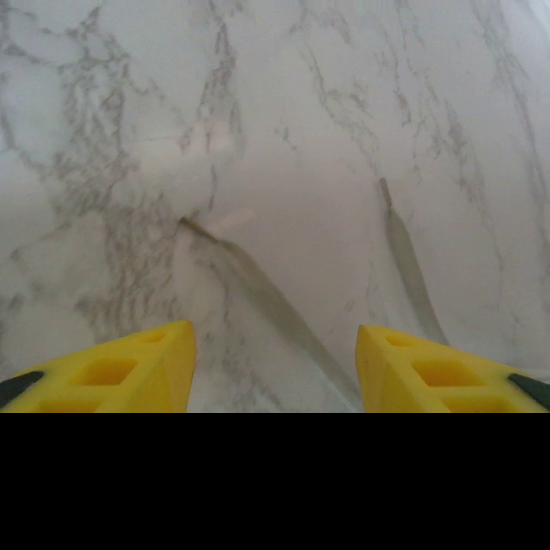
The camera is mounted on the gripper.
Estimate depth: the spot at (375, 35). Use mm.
~226 millimeters

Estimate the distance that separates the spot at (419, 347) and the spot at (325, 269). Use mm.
~93 millimeters

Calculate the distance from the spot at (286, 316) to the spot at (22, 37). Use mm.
~151 millimeters

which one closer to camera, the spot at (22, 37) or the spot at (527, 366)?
the spot at (22, 37)

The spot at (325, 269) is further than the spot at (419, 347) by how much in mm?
~93 millimeters

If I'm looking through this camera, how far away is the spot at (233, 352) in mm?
~138 millimeters

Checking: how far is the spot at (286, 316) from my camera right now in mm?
~153 millimeters

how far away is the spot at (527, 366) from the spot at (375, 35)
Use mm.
~254 millimeters

